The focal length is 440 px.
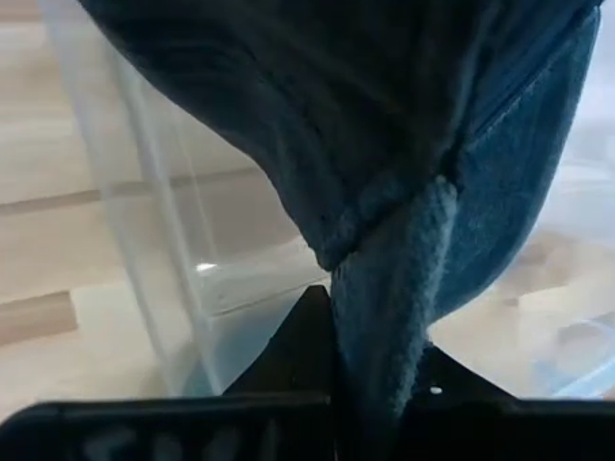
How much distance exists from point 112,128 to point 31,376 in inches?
5.46

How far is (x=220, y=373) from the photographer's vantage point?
27.2cm

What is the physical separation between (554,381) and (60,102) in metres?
0.45

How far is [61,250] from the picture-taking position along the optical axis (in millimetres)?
227

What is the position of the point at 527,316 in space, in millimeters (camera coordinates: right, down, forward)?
(187, 74, 374)

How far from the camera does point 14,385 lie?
228mm

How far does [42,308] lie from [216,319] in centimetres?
9.3

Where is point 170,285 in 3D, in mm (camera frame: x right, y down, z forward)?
(-79, 32, 252)

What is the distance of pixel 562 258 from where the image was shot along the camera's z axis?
0.38 metres

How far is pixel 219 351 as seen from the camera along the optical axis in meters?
0.27

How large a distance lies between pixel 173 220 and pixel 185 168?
30 mm

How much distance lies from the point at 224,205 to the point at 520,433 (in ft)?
0.76

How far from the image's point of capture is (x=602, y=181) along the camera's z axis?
38.4 cm

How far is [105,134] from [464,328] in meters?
0.29

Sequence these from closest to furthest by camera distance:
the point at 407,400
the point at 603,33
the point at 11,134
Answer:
1. the point at 407,400
2. the point at 11,134
3. the point at 603,33

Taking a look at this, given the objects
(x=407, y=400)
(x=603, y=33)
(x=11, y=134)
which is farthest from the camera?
(x=603, y=33)

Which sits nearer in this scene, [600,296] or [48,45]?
[48,45]

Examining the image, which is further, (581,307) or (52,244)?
(581,307)

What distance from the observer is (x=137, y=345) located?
0.25 meters

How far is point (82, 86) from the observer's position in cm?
21.9

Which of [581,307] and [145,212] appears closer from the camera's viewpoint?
[145,212]

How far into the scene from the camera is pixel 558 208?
367 millimetres

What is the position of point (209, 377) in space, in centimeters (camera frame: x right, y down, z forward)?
(-6.0, 9.1, 27.0)
